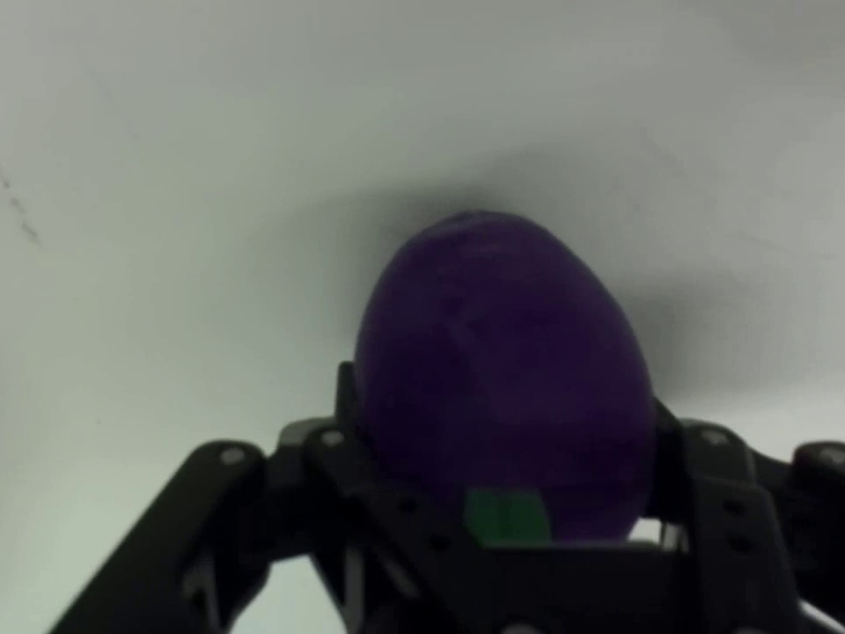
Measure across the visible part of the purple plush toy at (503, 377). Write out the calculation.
Real span: about 6.0 cm
Edge pixels: (354, 377), (648, 377)
Apparent span = 648 - 354 = 294 px
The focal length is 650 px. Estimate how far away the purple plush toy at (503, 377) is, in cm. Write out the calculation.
Depth = focal length * real span / apparent span = 650 * 6.0 / 294 = 13.3 cm
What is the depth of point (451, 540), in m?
0.089
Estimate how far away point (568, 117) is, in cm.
15.5
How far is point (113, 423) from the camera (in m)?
0.214
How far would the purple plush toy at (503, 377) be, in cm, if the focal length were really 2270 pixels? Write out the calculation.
Depth = focal length * real span / apparent span = 2270 * 6.0 / 294 = 46.3 cm
